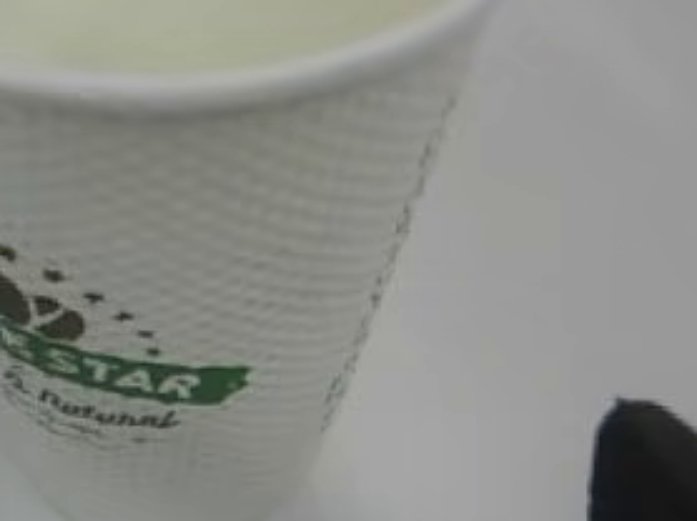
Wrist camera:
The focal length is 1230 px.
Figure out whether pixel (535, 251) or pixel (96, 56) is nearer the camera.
pixel (96, 56)
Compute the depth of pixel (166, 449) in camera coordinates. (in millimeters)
175 mm
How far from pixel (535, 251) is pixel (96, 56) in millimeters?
101 mm
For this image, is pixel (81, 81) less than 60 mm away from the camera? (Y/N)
N
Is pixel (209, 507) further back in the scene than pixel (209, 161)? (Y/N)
Y
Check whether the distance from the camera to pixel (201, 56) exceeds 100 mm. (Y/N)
Y
